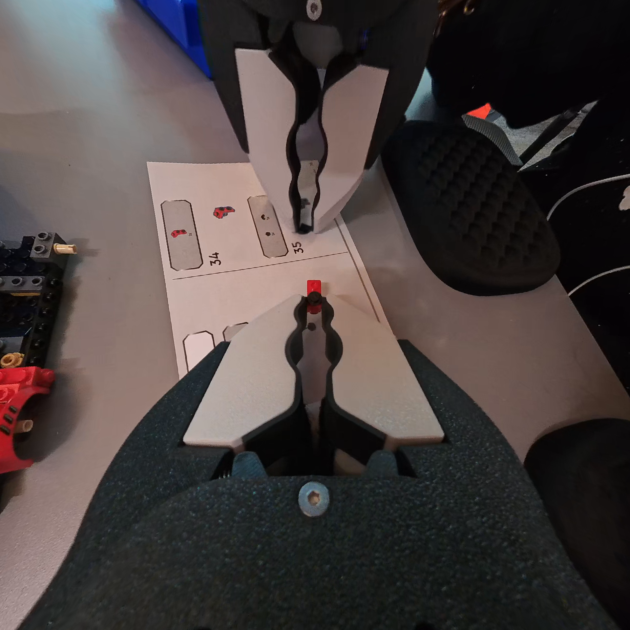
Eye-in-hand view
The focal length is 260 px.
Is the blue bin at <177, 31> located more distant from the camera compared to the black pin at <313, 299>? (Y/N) Y
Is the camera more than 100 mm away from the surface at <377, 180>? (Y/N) Y
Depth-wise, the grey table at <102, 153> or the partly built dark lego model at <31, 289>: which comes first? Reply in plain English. When the grey table at <102, 153> and the partly built dark lego model at <31, 289> are compared by distance to the camera, the closer is the partly built dark lego model.
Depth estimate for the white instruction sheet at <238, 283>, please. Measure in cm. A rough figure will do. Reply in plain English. The depth of the white instruction sheet at <238, 283> is 16 cm.
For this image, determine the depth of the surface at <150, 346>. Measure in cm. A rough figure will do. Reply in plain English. The camera sees the surface at <150, 346> at a depth of 14 cm.
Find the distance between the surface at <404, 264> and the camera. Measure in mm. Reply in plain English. In camera coordinates, the surface at <404, 264> has a depth of 199 mm.
